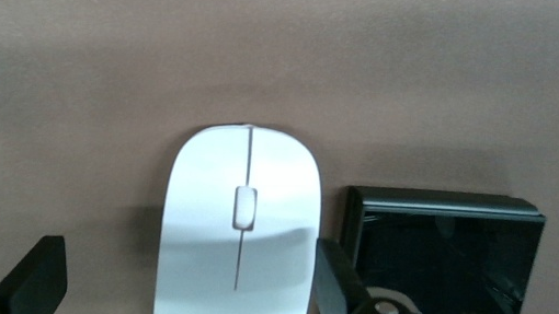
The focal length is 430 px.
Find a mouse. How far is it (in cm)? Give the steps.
Location: (241, 212)
Edge pixels: (160, 238), (314, 251)
Size in the image = sqrt((314 - 160)**2 + (251 - 238)**2) = 155 px
Real size ~ 5.5 cm
Distance = focal length * real size / size in the image = 430 * 5.5 / 155 = 15.3 cm
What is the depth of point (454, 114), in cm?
16.4
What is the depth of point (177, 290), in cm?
15.3
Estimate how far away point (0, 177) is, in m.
0.166
